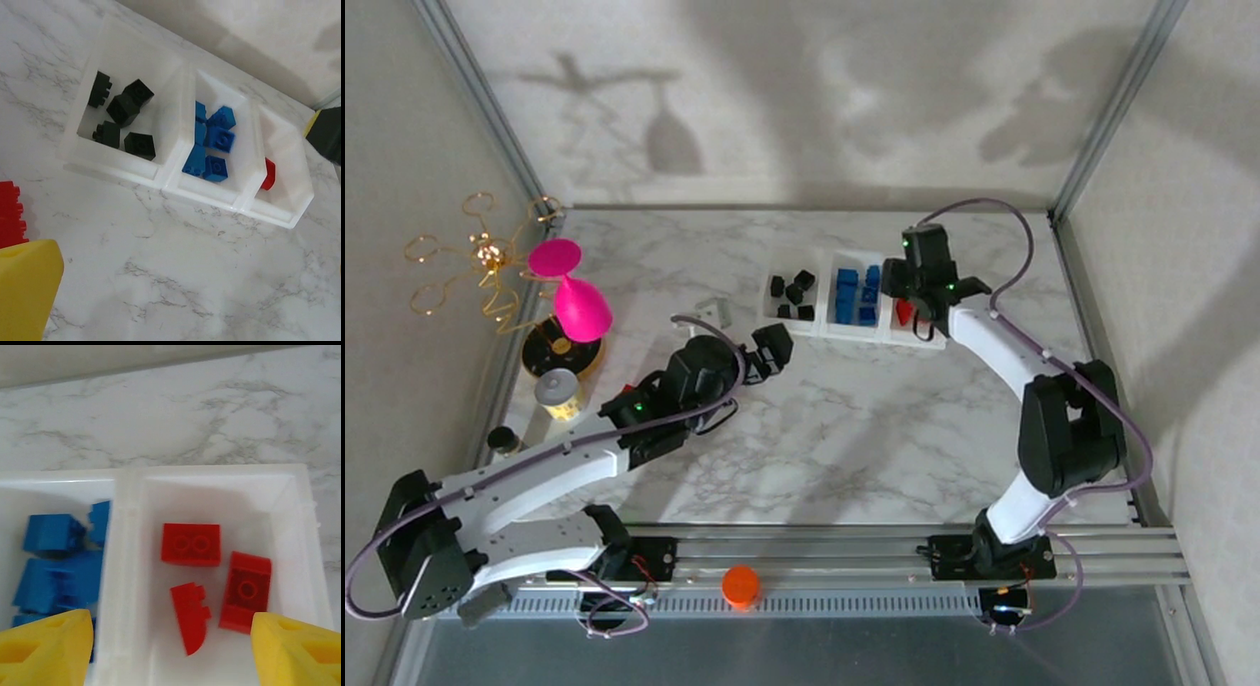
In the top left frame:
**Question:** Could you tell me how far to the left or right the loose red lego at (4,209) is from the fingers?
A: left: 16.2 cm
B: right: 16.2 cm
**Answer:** A

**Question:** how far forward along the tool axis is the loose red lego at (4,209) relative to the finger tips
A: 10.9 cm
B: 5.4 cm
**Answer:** A

